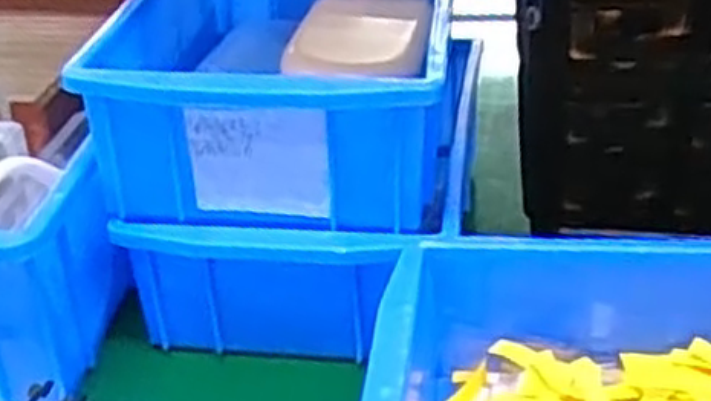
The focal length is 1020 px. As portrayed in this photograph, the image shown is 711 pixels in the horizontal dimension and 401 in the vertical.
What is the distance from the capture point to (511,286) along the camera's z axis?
0.358 meters

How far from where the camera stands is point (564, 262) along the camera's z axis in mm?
354

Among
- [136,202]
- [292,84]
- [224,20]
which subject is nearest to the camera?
[292,84]

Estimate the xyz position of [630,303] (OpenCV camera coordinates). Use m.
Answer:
(0.093, 0.035, 0.357)

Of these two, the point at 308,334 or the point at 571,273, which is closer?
the point at 571,273

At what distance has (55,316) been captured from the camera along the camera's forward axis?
36.9cm

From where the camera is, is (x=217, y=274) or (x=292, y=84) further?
(x=217, y=274)

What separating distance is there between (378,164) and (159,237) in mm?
88

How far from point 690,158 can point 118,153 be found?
220mm

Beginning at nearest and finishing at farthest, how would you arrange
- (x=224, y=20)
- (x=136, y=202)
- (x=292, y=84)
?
(x=292, y=84), (x=136, y=202), (x=224, y=20)

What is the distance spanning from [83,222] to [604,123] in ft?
0.659

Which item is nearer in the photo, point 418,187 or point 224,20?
point 418,187

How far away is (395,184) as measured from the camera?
1.172 feet

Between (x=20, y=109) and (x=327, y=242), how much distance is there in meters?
0.171

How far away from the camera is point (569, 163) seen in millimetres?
431

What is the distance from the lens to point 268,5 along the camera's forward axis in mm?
519

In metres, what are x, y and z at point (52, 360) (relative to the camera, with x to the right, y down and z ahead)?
(-0.110, 0.058, 0.368)

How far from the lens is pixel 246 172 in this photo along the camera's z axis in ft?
1.196

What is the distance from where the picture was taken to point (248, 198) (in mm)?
369

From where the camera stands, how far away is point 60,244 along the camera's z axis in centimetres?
36.5

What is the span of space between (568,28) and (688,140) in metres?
0.076

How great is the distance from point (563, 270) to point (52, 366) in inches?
7.29

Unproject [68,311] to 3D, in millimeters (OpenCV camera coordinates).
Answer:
(-108, 42, 380)
